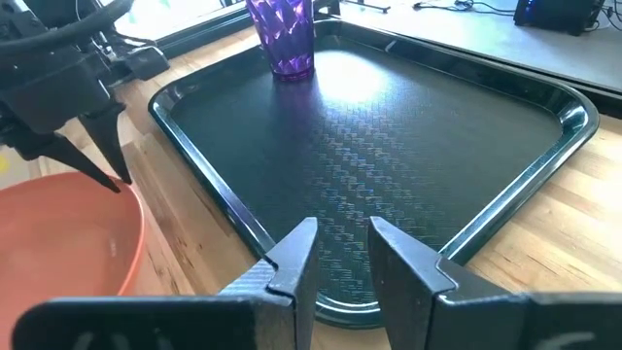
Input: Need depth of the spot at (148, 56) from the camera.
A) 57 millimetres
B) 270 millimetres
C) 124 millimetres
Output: B
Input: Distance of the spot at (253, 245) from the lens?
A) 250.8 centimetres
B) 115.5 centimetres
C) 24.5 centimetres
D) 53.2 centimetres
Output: C
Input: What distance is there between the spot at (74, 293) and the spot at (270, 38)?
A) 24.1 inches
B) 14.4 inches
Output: B
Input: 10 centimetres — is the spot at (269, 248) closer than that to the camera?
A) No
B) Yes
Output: A
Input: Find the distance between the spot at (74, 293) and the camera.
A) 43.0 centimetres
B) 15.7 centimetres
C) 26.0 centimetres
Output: C
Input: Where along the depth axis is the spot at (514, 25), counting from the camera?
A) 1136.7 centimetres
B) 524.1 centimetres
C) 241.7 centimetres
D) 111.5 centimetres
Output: C
